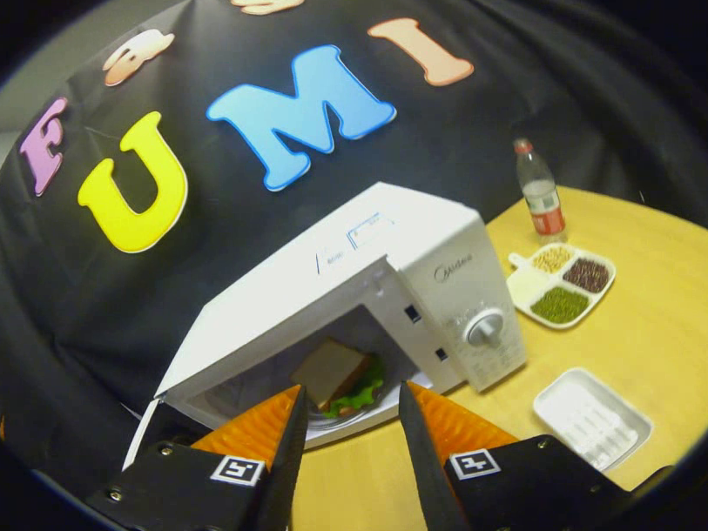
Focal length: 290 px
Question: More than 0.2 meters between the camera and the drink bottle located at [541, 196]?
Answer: Yes.

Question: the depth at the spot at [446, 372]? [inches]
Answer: The depth is 11.9 inches.

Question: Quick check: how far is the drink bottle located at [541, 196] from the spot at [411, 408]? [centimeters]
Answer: Straight line: 43.4 centimeters.

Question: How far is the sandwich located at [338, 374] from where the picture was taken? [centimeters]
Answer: 36.3 centimeters from the camera.

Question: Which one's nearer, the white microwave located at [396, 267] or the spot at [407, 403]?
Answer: It's the spot at [407, 403].

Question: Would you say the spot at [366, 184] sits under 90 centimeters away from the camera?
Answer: Yes.

